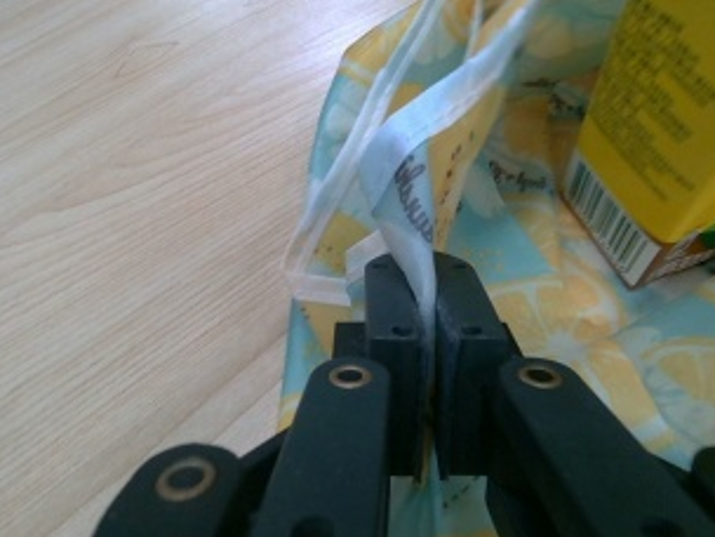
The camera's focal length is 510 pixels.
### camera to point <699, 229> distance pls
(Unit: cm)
Point <699, 229> lies at roughly 12.5 cm from the camera.

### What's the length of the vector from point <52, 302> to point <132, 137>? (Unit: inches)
Point <132, 137> lies at a distance from point <52, 302> of about 2.9 in.

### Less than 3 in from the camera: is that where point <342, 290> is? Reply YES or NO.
NO

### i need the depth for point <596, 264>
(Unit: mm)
Point <596, 264> lies at roughly 152 mm from the camera.

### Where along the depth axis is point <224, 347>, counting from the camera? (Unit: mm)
From the viewpoint of this photo, point <224, 347> is 152 mm away.

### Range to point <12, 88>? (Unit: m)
The z-distance from the camera to point <12, 88> is 0.228 m.

